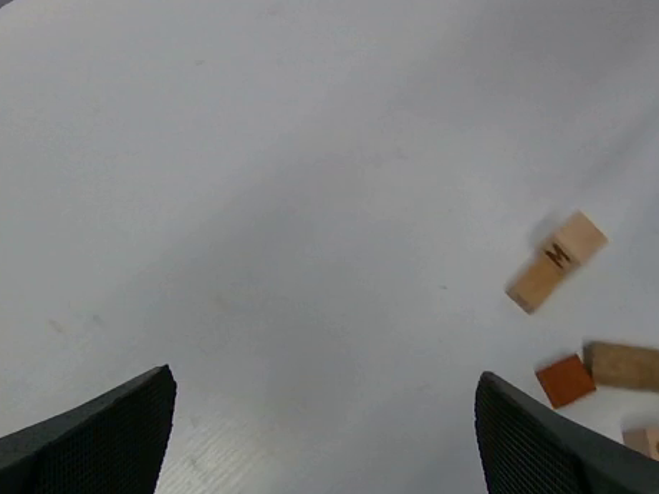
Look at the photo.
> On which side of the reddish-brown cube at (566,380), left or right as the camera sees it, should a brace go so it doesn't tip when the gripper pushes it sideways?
right
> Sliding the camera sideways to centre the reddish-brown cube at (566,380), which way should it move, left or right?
right
